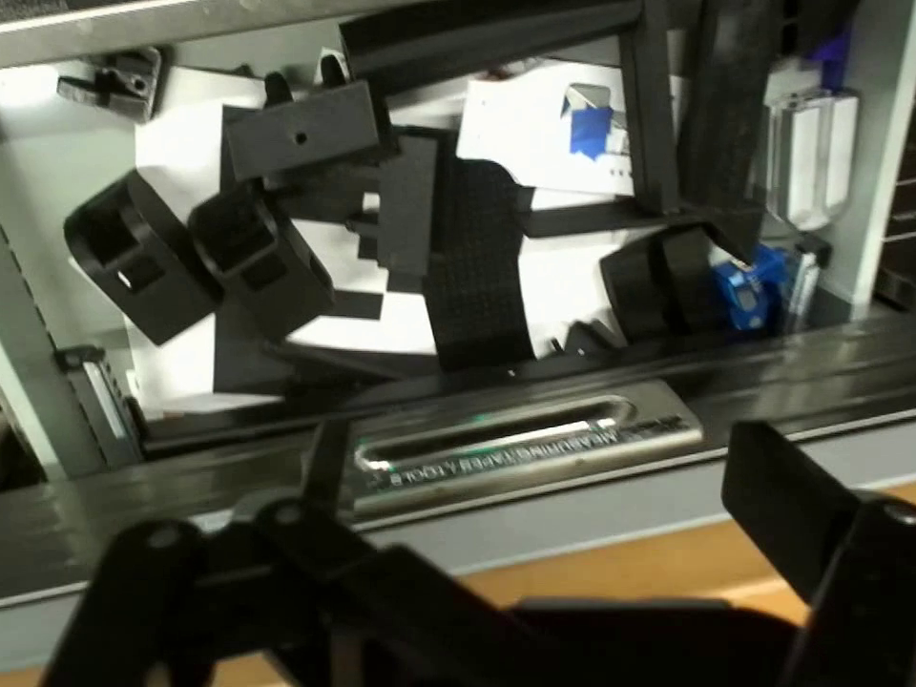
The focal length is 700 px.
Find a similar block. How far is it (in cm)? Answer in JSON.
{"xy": [285, 284], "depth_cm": 38.8}
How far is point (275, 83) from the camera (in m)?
0.364
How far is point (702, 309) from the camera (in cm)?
46.6
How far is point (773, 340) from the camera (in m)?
0.423
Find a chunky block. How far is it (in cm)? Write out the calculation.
Location: (163, 292)
Edge pixels: (92, 197), (194, 323)
Apparent size = sqrt((194 - 92)^2 + (323 - 197)^2) = 162 px
True size ≈ 8.8 cm
Depth = focal length * true size / apparent size = 700 * 8.8 / 162 = 38.0 cm
